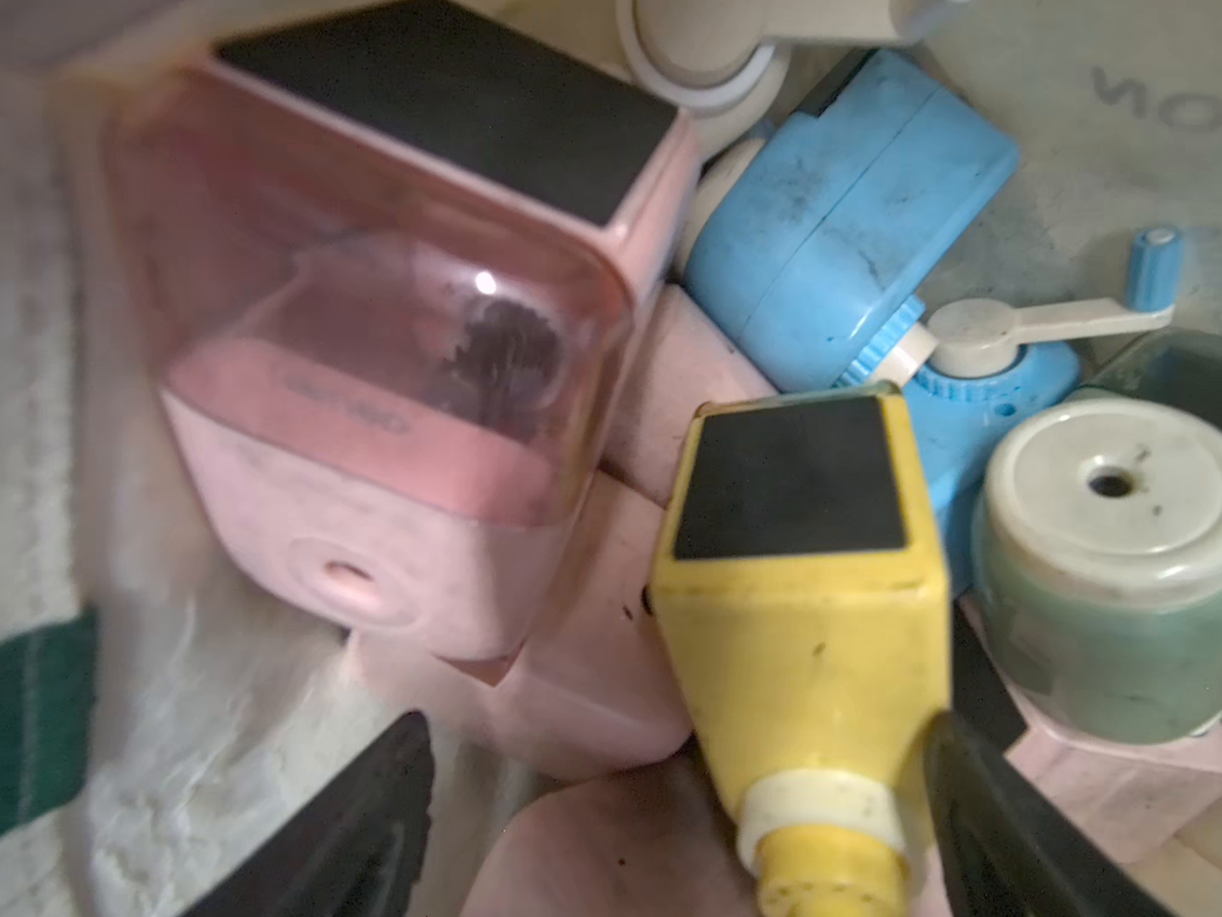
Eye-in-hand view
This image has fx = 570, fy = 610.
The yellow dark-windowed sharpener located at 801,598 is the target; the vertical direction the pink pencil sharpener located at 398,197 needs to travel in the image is down.
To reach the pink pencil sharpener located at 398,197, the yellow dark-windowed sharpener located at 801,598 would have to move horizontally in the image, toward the left.
